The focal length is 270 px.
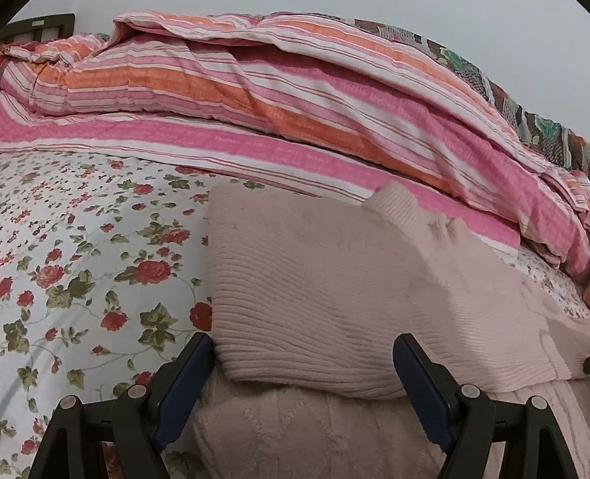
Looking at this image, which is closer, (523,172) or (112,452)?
(112,452)

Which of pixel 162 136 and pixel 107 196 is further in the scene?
pixel 162 136

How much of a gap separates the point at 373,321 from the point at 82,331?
150 mm

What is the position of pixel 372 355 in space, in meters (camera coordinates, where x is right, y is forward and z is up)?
(0.035, 0.110, -0.052)

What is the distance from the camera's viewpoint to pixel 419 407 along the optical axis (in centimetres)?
7.3

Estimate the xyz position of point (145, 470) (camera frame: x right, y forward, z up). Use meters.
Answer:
(-0.035, 0.036, -0.050)

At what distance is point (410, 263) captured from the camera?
198 mm

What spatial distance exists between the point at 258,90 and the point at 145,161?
0.520 ft

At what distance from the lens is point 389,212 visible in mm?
258

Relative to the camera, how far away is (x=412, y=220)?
259 millimetres

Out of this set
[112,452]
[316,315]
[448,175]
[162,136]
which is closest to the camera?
[112,452]

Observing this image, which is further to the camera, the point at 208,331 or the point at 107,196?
the point at 107,196

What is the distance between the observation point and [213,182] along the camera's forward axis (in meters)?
0.251

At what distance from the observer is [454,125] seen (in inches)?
11.65

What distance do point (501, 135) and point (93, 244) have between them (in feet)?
1.619

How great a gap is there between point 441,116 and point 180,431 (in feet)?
1.313

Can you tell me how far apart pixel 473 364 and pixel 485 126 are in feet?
1.089

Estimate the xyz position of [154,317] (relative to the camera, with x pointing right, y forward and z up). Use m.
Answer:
(-0.071, 0.118, -0.037)

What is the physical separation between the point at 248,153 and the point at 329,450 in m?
0.296

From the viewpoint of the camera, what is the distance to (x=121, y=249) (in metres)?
0.148

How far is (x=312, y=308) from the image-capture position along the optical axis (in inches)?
4.83

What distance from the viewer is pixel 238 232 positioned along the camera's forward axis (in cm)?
14.9

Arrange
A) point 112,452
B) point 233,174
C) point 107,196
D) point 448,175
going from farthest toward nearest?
point 448,175, point 233,174, point 107,196, point 112,452
